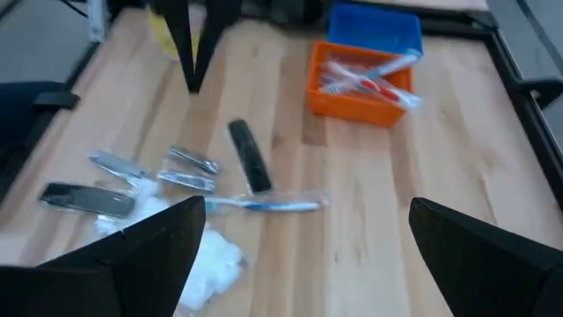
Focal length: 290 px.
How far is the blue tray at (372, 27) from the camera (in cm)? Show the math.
Physical size ≈ 15.6 cm
Edges: (330, 20), (421, 35)
Size in the image = √((421 − 330)² + (35 − 20)²) = 92 px
Distance from the camera = focal length × physical size ÷ size in the image = 290 × 15.6 ÷ 92 = 49.2 cm
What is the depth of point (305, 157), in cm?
40.9
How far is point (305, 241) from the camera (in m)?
0.347
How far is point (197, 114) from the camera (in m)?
0.436
